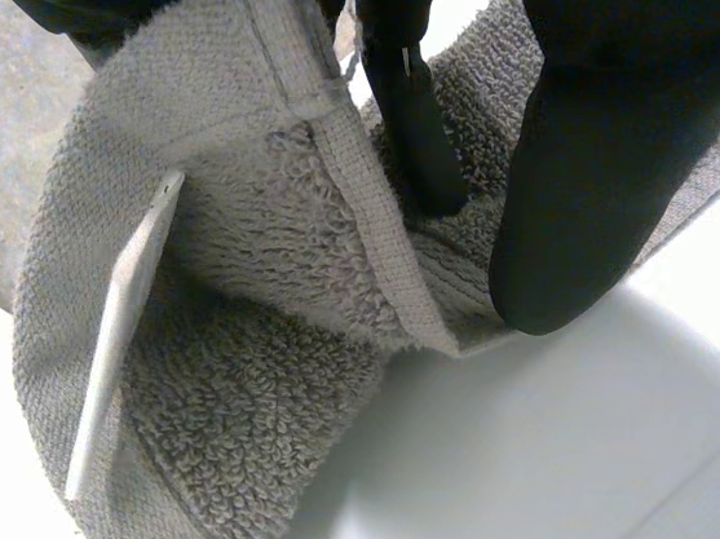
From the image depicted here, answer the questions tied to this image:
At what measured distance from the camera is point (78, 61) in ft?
1.627

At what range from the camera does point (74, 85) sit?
50.1cm

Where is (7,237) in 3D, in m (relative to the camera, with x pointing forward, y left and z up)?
(0.526, 0.356, 0.032)

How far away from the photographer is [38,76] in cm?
49.0

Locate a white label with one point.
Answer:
(124, 325)

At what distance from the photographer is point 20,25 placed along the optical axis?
0.473 m

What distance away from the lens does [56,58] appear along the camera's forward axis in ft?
1.606

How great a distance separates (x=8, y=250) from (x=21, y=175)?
80 mm

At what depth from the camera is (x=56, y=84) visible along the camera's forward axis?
1.627 ft

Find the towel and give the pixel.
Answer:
[266,260]

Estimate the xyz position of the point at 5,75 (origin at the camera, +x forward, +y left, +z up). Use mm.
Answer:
(482, 323, 177)

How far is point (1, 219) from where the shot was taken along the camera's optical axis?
51.9 cm

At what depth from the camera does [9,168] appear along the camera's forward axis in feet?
1.662
